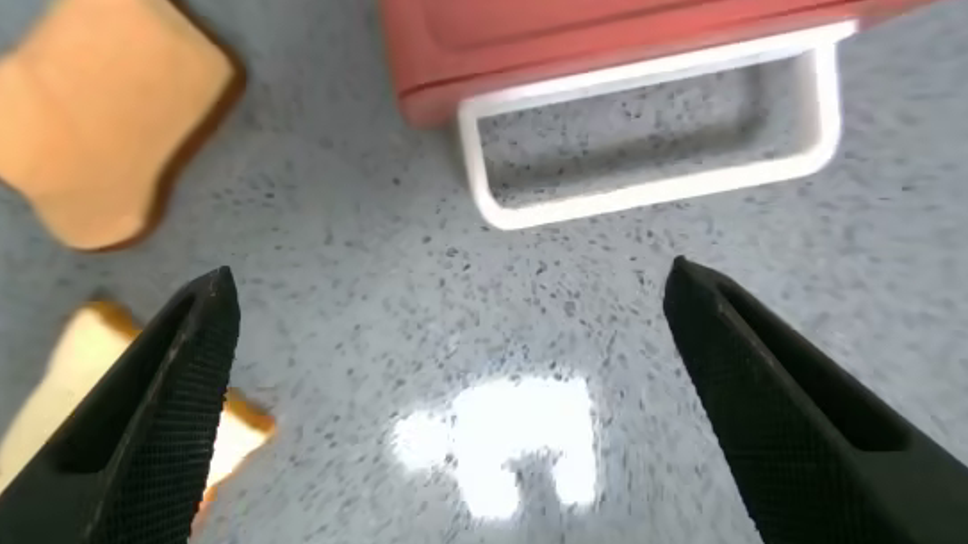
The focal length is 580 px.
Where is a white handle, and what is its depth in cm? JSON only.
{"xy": [806, 43], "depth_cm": 22.2}
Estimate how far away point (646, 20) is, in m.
0.195
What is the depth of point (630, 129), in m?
0.274
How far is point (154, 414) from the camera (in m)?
0.080
